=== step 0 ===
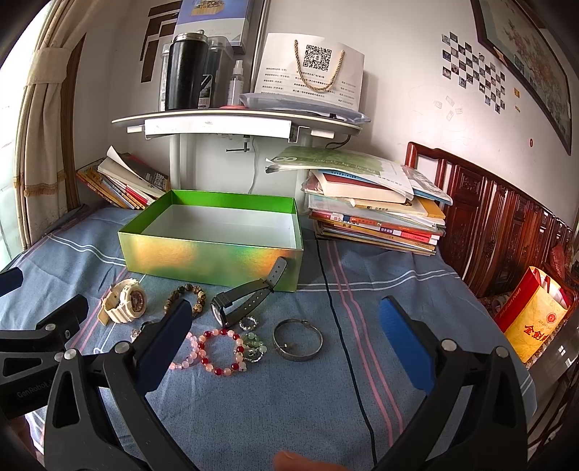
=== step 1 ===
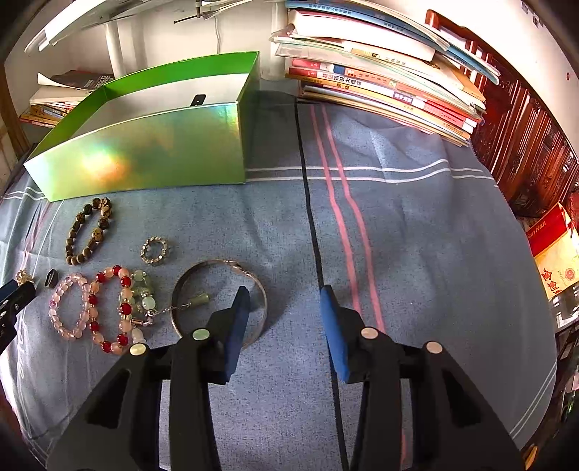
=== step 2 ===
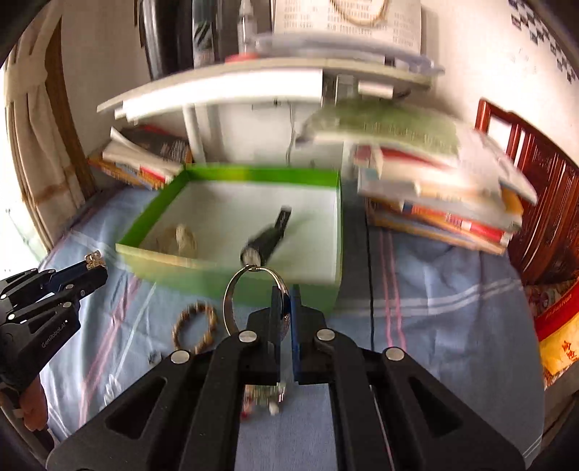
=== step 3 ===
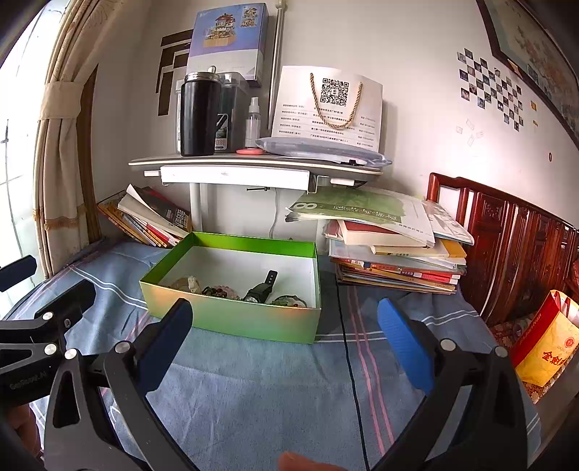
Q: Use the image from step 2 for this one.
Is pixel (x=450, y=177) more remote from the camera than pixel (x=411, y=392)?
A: Yes
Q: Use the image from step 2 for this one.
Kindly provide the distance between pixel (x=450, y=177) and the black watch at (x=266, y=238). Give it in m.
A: approx 0.255 metres
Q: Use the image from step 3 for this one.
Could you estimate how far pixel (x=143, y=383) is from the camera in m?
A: About 0.053 metres from the camera.
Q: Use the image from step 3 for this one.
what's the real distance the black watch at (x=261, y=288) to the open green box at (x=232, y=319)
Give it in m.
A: They're about 0.094 metres apart.
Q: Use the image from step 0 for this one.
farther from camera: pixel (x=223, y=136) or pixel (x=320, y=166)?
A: Pixel (x=223, y=136) is farther.
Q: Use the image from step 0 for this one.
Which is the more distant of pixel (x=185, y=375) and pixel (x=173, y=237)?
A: Looks like pixel (x=173, y=237).
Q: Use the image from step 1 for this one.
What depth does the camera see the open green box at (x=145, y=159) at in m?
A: About 0.143 metres.
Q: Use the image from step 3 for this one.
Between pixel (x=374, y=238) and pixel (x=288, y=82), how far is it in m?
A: It's about 0.366 metres.
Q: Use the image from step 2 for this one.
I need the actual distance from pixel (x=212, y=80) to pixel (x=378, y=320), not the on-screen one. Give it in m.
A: roughly 0.310 metres
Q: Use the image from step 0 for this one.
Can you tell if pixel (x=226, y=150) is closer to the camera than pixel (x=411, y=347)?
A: No
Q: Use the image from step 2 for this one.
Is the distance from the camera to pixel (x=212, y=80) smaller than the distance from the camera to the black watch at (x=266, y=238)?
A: Yes
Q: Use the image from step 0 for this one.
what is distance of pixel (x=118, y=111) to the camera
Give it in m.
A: Roughly 0.477 metres from the viewpoint.
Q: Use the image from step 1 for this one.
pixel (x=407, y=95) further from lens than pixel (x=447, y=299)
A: Yes
